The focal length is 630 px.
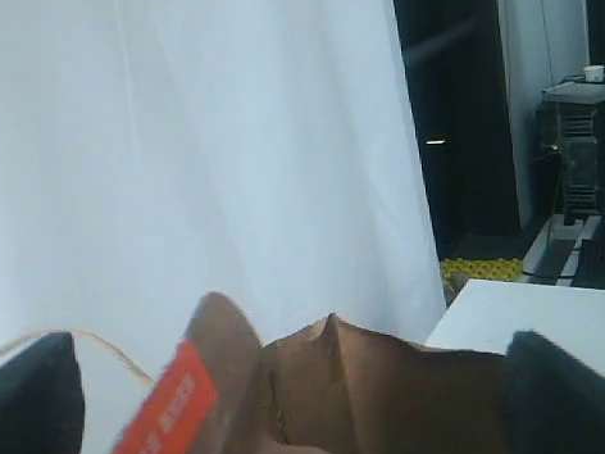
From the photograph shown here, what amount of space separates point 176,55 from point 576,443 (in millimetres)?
452

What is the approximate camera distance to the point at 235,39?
543 mm

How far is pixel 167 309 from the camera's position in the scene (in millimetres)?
498

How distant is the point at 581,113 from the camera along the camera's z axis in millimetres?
2361

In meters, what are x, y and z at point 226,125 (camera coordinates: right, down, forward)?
(-0.066, -0.088, 0.542)

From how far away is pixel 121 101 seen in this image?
0.454 metres

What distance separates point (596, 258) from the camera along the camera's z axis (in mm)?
2182

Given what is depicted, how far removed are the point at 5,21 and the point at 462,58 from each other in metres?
2.091

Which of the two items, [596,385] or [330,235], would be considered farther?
[330,235]

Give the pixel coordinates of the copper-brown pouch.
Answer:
(183, 441)

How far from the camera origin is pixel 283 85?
59.9 cm

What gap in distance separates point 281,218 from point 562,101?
208.4 centimetres

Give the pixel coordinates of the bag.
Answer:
[428, 416]

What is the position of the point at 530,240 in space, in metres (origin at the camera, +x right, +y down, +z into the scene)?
(0.851, 0.049, 2.401)

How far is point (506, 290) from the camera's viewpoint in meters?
0.789

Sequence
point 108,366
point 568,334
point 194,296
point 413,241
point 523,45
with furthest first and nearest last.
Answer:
point 523,45
point 413,241
point 568,334
point 194,296
point 108,366

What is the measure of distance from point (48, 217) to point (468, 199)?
2252 mm

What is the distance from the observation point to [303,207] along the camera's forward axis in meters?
0.632

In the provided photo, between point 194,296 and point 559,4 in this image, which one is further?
point 559,4
